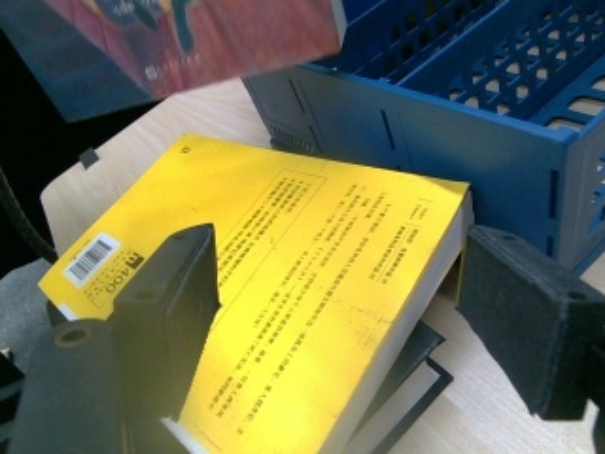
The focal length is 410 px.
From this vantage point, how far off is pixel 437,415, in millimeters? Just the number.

176

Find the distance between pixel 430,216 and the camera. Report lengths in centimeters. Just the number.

17.3

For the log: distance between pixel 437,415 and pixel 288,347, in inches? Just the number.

2.9

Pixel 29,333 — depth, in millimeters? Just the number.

1485

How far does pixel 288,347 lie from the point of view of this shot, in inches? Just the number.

6.4

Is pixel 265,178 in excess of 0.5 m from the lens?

no

